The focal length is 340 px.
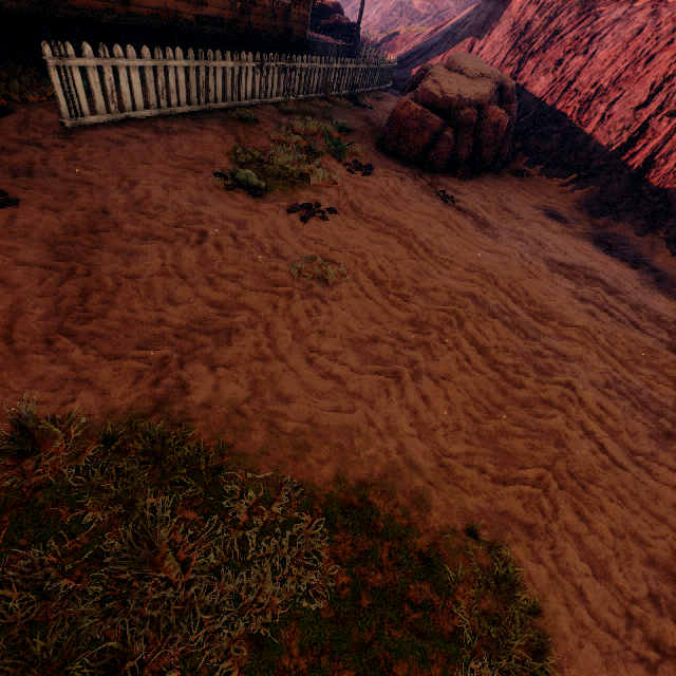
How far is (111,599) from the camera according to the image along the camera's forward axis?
164 centimetres

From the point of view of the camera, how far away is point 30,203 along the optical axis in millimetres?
3637

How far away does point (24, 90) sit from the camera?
5723 millimetres

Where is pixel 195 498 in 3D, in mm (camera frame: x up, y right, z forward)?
(-959, -851, 2025)

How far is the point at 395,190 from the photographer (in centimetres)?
649

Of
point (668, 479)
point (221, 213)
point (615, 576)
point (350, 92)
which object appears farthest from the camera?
point (350, 92)

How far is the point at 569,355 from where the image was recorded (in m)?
3.98

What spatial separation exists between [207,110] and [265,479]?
793 centimetres

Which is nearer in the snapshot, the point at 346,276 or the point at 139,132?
the point at 346,276

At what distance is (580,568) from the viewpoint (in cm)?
224

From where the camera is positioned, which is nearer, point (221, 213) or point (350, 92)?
point (221, 213)

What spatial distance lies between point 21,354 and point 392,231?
176 inches

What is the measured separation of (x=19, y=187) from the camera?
12.4 ft

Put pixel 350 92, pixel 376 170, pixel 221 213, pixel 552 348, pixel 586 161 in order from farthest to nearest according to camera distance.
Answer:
1. pixel 350 92
2. pixel 586 161
3. pixel 376 170
4. pixel 221 213
5. pixel 552 348

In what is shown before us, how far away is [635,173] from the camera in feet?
27.7

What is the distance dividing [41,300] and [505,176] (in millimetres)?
10158

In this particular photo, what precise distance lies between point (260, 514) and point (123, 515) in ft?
2.46

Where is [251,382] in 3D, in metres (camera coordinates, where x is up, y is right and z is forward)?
(-0.36, -0.69, 2.70)

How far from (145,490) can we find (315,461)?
1.03 m

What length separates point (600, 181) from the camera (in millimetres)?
8805

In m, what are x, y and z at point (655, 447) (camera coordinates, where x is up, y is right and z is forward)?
(-1.05, 3.04, 3.24)

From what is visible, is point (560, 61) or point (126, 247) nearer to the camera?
point (126, 247)

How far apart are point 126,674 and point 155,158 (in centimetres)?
581
